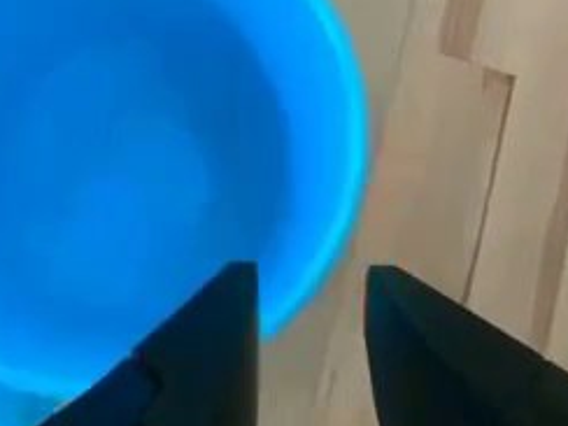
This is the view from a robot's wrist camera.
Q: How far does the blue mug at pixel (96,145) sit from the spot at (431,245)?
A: Around 8.7 in
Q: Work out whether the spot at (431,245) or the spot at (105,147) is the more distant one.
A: The spot at (431,245)
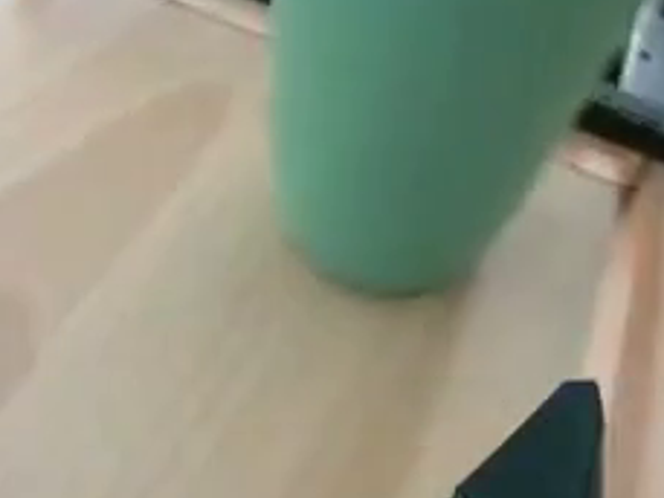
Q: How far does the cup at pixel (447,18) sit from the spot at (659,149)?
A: Around 15.6 in
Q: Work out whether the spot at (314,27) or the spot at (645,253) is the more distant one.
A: The spot at (645,253)
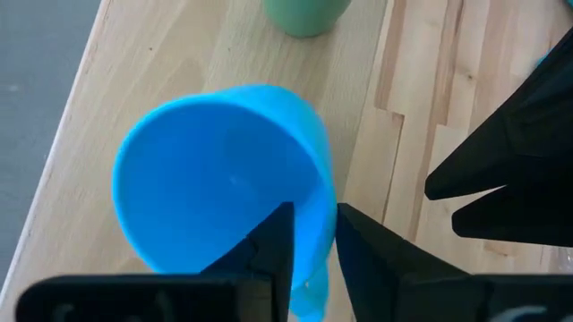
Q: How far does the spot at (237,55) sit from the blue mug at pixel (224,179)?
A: Around 4.1 in
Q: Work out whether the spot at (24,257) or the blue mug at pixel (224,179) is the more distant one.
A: The spot at (24,257)
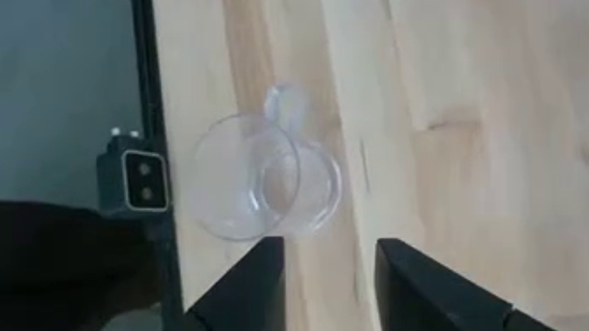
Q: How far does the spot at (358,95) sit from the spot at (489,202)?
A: Around 4.4 in
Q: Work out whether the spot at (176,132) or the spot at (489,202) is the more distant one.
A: The spot at (176,132)
